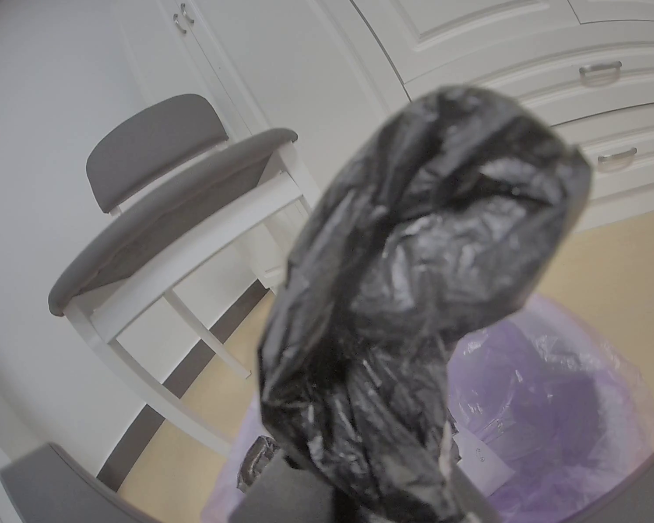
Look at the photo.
<question>Along the viewing direction, how far away is the spot at (170, 342)?</question>
<answer>~80.2 centimetres.</answer>
<question>Is the spot at (297, 163) or the spot at (233, 100) the nearer one?</question>
<answer>The spot at (297, 163).</answer>
<question>Is the spot at (298, 88) more in the foreground than the spot at (172, 379)?</question>
<answer>Yes.</answer>
<question>Need the farther of the spot at (361, 94) and the spot at (238, 115) from the camera.</question>
<answer>The spot at (238, 115).</answer>
<question>Compute the norm of the vector from the spot at (238, 115) to the spot at (297, 163).</question>
<answer>~44.7 centimetres.</answer>
